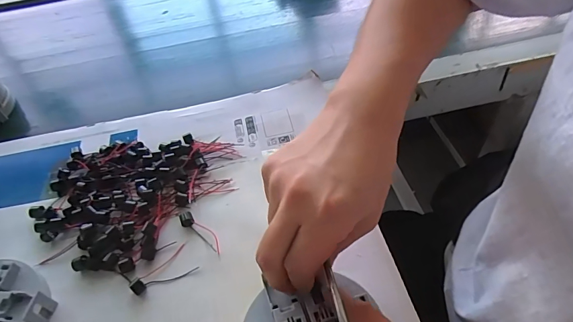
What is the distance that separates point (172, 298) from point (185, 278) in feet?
0.061

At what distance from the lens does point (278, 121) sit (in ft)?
1.416

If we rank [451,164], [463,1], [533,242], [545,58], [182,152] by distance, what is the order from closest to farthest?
[533,242] → [463,1] → [182,152] → [545,58] → [451,164]

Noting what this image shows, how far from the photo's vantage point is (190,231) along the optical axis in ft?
1.148

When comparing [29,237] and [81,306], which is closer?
[81,306]

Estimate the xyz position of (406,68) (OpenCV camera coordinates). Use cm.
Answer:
(9.3, -7.1, 29.8)

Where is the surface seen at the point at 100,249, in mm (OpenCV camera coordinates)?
(-161, 76, 334)

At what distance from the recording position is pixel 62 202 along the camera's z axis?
0.376m

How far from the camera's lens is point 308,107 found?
17.19 inches

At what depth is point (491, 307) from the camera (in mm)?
333

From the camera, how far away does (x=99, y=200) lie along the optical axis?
36.9 cm

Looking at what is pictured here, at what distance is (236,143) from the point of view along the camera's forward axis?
1.358 feet

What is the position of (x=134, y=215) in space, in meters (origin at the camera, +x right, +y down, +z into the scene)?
(-0.143, 0.051, 0.362)

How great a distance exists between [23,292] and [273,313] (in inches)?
7.95

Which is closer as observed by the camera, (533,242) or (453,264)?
(533,242)

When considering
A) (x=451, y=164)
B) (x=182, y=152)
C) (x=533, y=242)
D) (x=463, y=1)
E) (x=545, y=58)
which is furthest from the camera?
(x=451, y=164)

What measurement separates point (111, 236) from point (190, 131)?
0.471ft

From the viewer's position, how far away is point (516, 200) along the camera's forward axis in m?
0.311

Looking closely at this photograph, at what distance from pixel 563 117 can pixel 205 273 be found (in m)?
0.284

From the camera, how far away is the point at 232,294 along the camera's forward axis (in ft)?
1.003

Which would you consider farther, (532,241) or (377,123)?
(532,241)

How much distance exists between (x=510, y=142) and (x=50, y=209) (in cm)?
57.6

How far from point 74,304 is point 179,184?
0.433 feet
